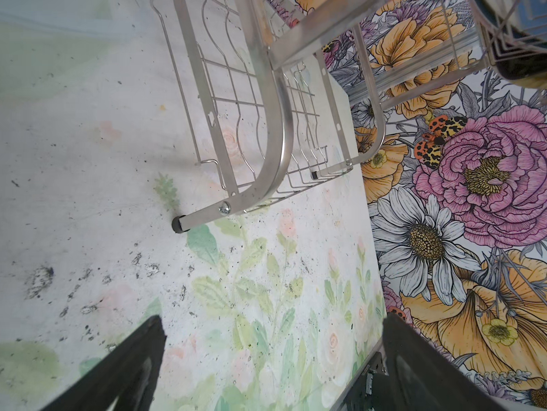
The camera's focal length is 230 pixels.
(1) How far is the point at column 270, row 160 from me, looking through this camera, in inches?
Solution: approximately 5.5 in
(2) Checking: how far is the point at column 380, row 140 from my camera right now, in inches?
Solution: approximately 14.9 in
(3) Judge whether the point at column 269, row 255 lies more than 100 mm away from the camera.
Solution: yes
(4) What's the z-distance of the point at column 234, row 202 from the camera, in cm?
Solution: approximately 16.8 cm
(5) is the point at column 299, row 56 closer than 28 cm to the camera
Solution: yes
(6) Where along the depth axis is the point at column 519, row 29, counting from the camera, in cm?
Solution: approximately 17.8 cm
